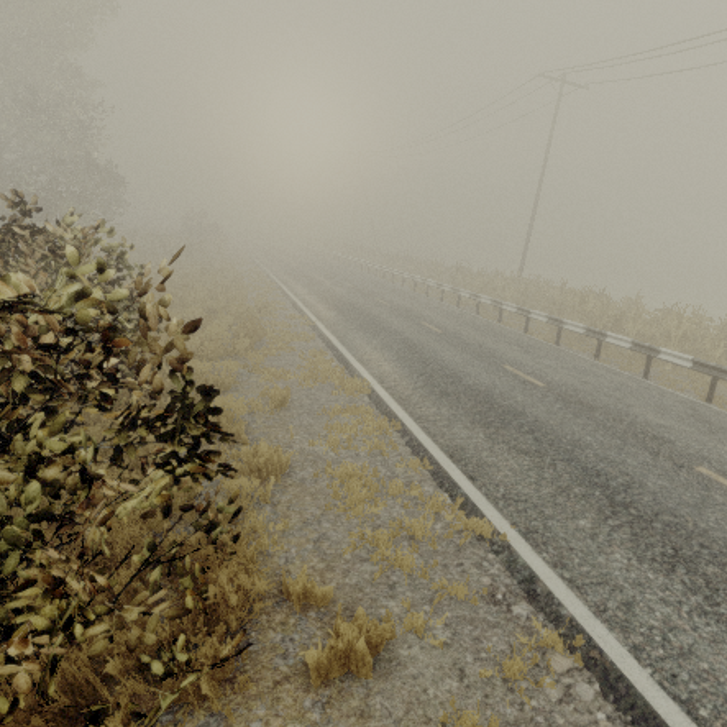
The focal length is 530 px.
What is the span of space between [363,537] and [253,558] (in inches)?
48.1

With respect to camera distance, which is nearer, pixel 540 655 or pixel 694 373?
pixel 540 655

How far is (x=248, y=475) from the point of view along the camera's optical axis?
6.82 m

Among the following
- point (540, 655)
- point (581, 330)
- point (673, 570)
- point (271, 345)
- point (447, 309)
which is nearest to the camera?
point (540, 655)

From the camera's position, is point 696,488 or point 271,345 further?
point 271,345

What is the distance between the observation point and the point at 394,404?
31.4 ft

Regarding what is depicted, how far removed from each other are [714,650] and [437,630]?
87.1 inches

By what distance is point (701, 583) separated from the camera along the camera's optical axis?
4.65 meters

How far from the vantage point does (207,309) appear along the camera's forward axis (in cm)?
1789

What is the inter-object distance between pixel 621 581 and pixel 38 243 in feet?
25.1

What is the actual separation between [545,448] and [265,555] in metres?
4.53

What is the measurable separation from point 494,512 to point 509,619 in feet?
5.26

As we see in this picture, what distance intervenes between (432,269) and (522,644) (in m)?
30.5

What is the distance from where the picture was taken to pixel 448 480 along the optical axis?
677 centimetres

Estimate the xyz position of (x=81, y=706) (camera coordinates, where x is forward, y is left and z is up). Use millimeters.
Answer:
(3628, 1902, -2336)

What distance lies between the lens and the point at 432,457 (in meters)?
7.42

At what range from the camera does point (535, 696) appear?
3.64 meters

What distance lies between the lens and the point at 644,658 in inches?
150

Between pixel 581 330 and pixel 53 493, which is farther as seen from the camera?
pixel 581 330

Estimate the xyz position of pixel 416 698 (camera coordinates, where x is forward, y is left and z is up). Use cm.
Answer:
(361, -38, -239)

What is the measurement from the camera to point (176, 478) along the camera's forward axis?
375 cm

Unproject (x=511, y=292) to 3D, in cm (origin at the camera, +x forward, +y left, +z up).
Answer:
(2343, -673, 315)

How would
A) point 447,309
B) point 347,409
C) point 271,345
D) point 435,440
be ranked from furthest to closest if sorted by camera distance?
point 447,309
point 271,345
point 347,409
point 435,440
